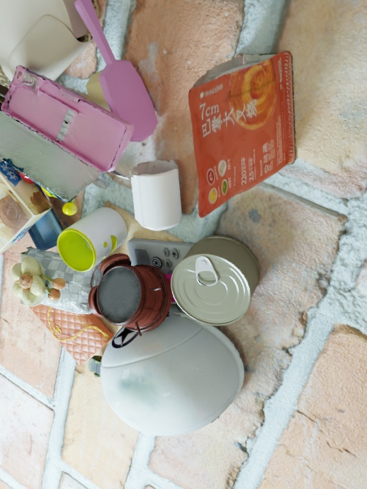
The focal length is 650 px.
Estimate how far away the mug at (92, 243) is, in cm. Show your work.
Edge pixels: (62, 259), (124, 219)
True size ≈ 13.0 cm
Size in pixels = √((124 − 62)² + (259 − 219)²) = 74 px
Distance = focal length × true size ÷ size in pixels = 650 × 13.0 ÷ 74 = 114.2 cm
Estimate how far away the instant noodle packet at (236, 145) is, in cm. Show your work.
Edge pixels: (289, 52), (200, 217)
True size ≈ 24.3 cm
Size in pixels = √((289 − 200)² + (217 − 52)²) = 187 px
Distance = focal length × true size ÷ size in pixels = 650 × 24.3 ÷ 187 = 84.5 cm
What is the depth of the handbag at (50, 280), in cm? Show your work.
Edge pixels: (12, 267), (99, 282)
True size ≈ 16.5 cm
Size in pixels = √((99 − 12)² + (282 − 267)²) = 88 px
Distance = focal length × true size ÷ size in pixels = 650 × 16.5 ÷ 88 = 121.9 cm
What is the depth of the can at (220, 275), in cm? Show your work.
Edge pixels: (215, 235), (215, 325)
True size ≈ 14.5 cm
Size in pixels = 325 − 235 = 90 px
Distance = focal length × true size ÷ size in pixels = 650 × 14.5 ÷ 90 = 104.7 cm
